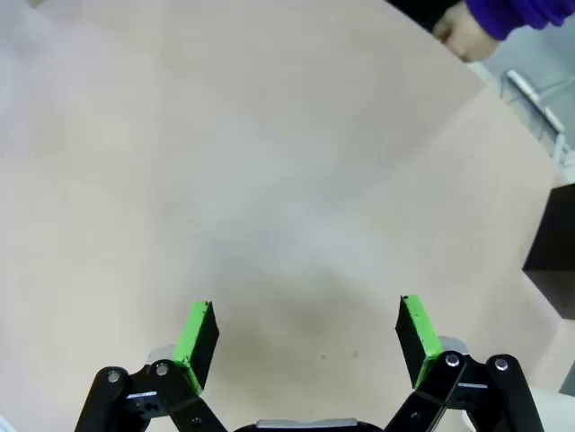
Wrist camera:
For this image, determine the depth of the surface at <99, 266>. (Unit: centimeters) Looks like 23.1 cm.
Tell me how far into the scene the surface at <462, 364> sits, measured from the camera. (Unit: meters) That's 0.085 m.
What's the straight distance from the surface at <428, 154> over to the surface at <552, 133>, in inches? Best guess: 67.3 in.
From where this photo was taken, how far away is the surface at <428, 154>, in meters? About 0.273 m.
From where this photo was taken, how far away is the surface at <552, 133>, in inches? It's roughly 51.0 in from the lens.
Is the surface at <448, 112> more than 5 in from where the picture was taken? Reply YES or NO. YES
